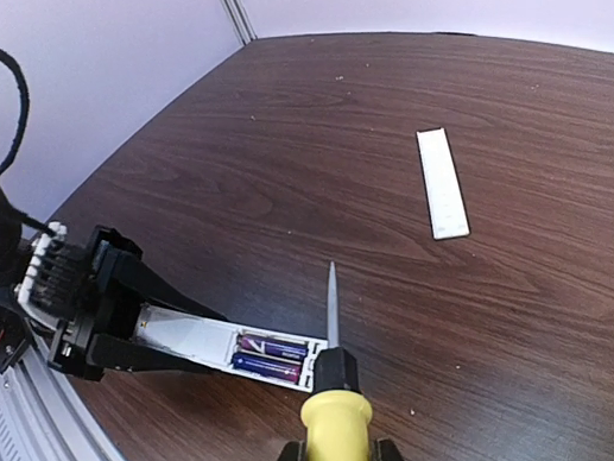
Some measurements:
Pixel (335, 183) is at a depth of 40 centimetres.
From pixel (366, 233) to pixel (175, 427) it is 23 centimetres.
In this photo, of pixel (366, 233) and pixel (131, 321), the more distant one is pixel (366, 233).
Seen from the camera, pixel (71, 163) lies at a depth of 65 centimetres.
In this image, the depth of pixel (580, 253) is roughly 26 centimetres.
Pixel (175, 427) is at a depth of 28 centimetres.
